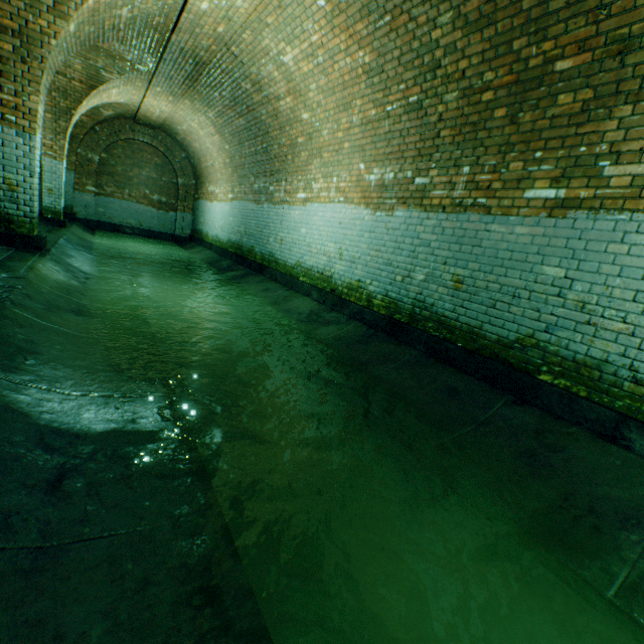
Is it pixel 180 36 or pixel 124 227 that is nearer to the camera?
pixel 180 36

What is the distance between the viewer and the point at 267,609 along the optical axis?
140cm

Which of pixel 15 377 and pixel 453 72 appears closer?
pixel 15 377

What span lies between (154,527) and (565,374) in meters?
3.53

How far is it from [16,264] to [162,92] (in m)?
7.43

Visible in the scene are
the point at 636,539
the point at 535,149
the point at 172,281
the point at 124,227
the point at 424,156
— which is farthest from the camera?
the point at 124,227

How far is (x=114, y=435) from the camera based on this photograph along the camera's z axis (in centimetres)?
202

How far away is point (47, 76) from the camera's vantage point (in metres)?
5.10

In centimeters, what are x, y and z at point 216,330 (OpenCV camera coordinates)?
(-159, 13, 488)

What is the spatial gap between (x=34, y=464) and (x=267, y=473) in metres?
1.25

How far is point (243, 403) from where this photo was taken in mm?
3014

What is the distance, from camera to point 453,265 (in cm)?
410

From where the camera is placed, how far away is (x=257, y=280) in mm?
8156

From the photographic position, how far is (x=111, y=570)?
1273 millimetres

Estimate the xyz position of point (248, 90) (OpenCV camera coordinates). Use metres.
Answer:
(-1.66, -5.22, 7.24)

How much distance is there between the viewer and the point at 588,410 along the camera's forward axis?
2.86m

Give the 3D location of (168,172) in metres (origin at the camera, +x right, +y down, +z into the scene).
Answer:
(-7.06, -6.88, 14.82)

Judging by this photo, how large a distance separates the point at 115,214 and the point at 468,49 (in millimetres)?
15241

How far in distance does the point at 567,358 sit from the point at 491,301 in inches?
36.8

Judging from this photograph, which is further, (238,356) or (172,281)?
(172,281)

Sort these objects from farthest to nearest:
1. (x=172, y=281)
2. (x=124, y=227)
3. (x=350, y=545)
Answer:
(x=124, y=227), (x=172, y=281), (x=350, y=545)

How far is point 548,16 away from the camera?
2908mm

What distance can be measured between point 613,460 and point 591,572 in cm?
113
